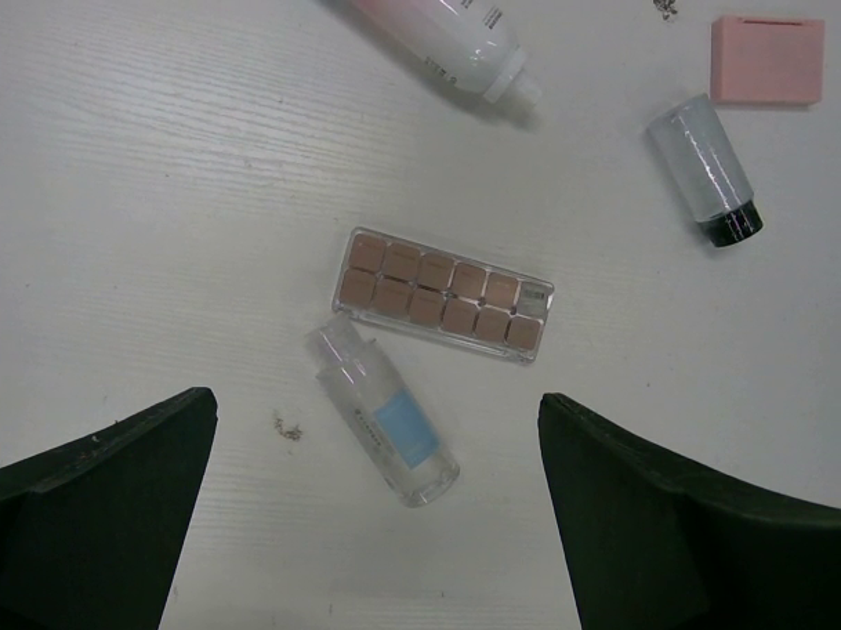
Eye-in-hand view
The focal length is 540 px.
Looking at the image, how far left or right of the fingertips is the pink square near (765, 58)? right 245 millimeters
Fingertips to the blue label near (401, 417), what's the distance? 145 millimeters
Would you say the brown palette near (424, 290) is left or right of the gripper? right
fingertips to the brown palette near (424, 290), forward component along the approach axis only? 141 millimeters
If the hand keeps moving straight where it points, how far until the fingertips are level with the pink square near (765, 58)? 280 millimeters
